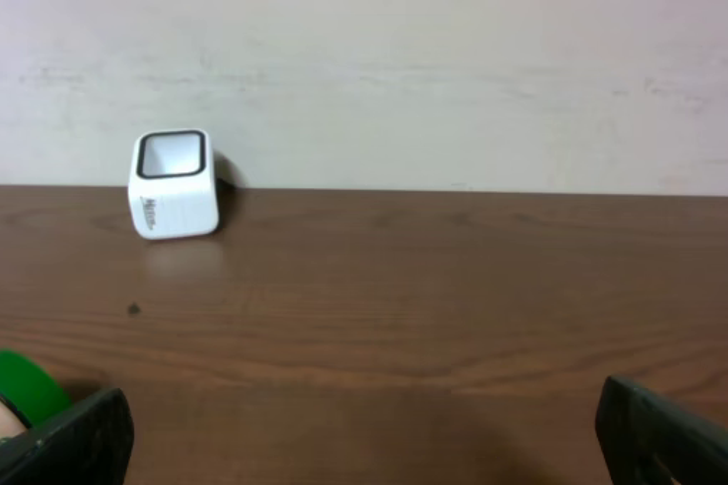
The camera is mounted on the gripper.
Which way, closer to the camera or farther from it, must the white barcode scanner @ [170, 180] be carried to arrive at the green cap @ [6, 371]?
closer

Should the white barcode scanner @ [170, 180] go down or up in the frame in order to reach the green cap @ [6, 371]?
down

As seen in the picture, which way should the gripper move horizontally to close the gap between itself and the green cap @ [6, 371]?
left

Does the gripper lie to the left of the white barcode scanner @ [170, 180]? Write 1 for yes and 0 for no.
0

